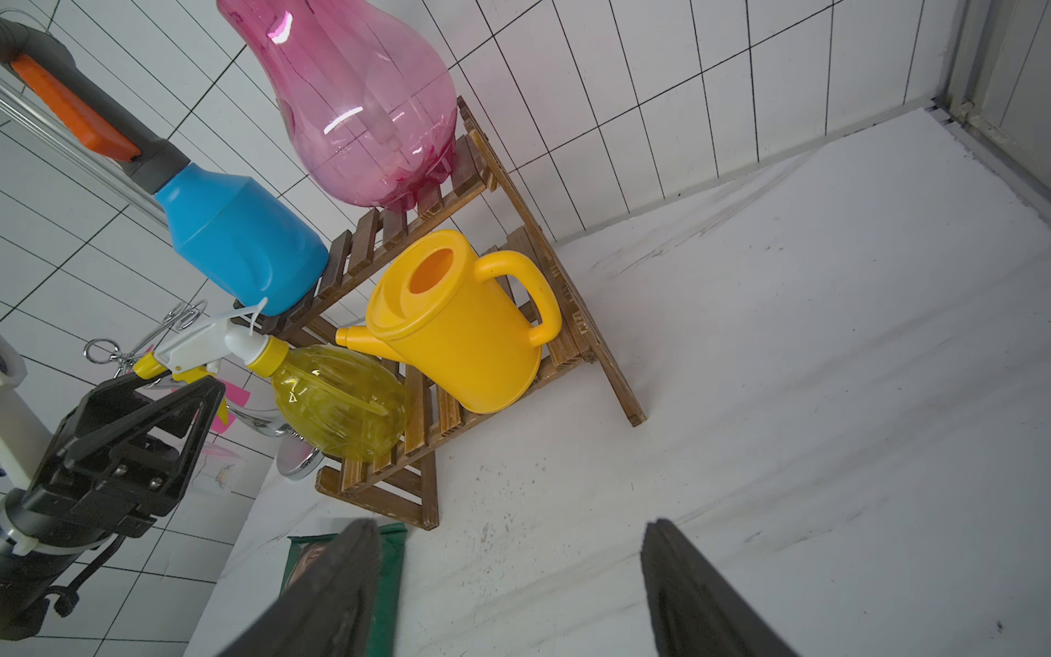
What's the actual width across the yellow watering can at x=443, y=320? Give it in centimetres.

9.5 centimeters.

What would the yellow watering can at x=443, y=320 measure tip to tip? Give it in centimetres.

13.8 centimeters.

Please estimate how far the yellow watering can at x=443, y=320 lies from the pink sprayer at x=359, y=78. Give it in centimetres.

16.7 centimeters.

